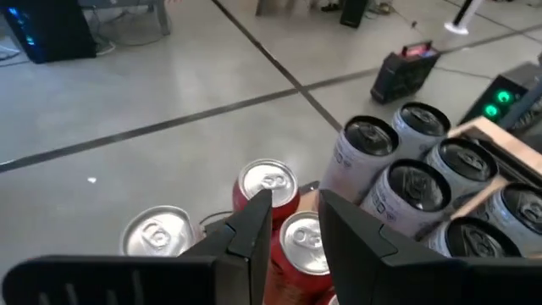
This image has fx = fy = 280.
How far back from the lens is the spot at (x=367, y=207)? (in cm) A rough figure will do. roughly 26 cm
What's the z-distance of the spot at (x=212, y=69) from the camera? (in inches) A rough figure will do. roughly 93 in
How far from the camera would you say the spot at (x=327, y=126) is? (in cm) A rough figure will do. roughly 202 cm
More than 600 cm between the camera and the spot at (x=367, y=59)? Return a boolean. false
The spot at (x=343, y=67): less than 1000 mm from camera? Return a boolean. false
